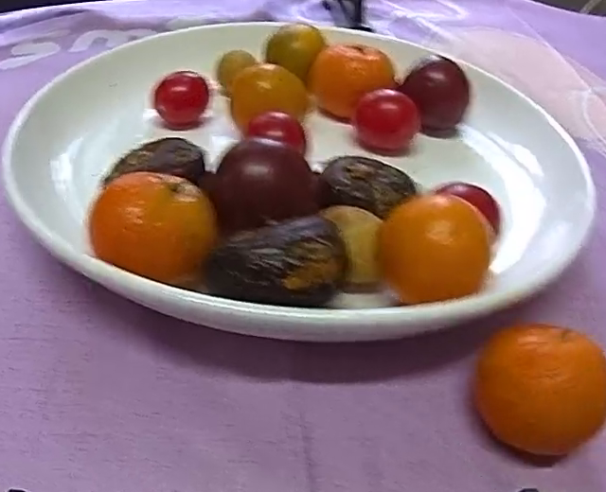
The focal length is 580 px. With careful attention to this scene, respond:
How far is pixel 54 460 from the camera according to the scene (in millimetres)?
148

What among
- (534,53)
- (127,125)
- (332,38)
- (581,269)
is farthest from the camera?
(534,53)

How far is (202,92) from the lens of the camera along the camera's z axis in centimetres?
27.8

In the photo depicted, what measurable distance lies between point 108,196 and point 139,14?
1.006ft

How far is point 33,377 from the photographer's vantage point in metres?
0.170

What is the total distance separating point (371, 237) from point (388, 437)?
2.49 inches

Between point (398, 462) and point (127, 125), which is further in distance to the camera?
point (127, 125)

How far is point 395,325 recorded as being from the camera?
0.512 ft

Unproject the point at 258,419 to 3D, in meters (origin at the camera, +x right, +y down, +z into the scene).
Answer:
(-0.013, 0.051, 0.166)

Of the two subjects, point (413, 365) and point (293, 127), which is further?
point (293, 127)

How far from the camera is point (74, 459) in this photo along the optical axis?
5.89 inches

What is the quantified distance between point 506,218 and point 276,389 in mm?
133

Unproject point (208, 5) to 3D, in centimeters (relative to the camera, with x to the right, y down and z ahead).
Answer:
(-7.3, -19.7, 44.1)

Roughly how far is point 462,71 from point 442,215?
0.151 m

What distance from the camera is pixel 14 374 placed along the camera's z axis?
170 mm

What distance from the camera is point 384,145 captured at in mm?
273

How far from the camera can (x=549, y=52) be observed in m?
0.421

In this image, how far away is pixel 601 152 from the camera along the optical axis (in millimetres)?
319

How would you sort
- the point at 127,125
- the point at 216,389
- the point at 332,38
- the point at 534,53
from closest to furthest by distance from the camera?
the point at 216,389
the point at 127,125
the point at 332,38
the point at 534,53

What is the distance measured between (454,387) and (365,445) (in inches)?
1.54

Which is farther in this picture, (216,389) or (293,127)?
(293,127)

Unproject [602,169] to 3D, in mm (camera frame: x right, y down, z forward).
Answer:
(173, -50, 306)

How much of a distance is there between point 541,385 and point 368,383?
0.055 meters
